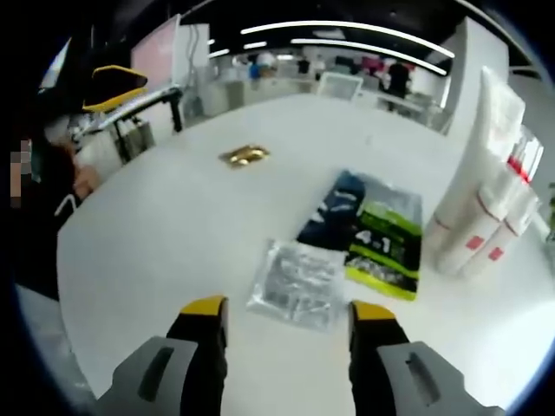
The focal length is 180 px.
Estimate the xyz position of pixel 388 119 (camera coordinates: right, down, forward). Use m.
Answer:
(0.387, -0.379, 0.566)

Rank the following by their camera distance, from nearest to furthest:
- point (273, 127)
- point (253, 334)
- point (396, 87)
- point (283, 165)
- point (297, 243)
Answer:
point (253, 334) < point (297, 243) < point (283, 165) < point (273, 127) < point (396, 87)

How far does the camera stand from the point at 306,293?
12.7 cm

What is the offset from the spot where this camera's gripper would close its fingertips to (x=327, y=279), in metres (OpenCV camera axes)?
(0.019, -0.007, 0.008)

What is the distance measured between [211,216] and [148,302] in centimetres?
10.8

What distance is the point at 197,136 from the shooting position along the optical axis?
36.1 cm

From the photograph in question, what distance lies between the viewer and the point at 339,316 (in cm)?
11.4

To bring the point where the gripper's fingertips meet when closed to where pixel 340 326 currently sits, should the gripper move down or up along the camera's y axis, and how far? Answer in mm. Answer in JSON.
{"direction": "down", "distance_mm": 21}

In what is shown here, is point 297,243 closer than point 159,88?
Yes

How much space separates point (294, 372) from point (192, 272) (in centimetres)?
11.0

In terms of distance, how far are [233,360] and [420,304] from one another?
0.490ft

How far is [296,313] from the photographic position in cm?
11.6

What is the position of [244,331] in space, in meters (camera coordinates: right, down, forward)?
(-0.029, 0.078, 0.105)

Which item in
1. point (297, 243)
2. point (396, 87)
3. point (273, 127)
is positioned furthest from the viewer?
point (396, 87)

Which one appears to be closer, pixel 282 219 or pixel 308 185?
pixel 282 219

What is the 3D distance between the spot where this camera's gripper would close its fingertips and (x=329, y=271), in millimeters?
28

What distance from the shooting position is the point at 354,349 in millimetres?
65

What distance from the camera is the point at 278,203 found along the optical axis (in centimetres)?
19.6

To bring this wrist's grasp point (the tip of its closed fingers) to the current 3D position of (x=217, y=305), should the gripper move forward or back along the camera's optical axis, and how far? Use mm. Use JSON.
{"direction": "back", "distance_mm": 39}

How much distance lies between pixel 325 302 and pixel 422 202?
198 mm

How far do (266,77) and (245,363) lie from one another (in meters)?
2.999

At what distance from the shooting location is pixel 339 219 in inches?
6.94

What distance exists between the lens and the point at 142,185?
22.5 cm

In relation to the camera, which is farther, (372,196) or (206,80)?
(206,80)

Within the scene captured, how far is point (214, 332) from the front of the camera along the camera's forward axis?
6.9 centimetres

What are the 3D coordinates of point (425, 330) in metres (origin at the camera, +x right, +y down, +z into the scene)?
(0.110, 0.092, 0.095)

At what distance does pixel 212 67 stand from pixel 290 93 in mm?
1966
